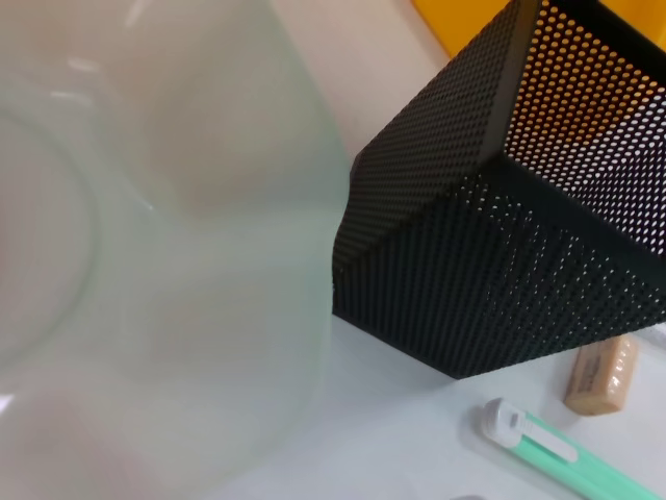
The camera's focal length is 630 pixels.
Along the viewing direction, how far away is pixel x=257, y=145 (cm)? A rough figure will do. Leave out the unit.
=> 20
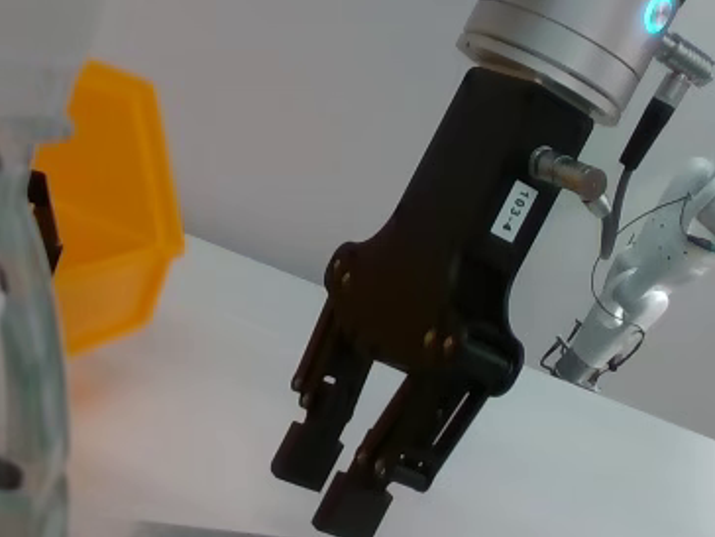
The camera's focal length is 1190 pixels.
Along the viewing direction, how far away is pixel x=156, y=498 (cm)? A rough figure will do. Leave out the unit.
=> 41
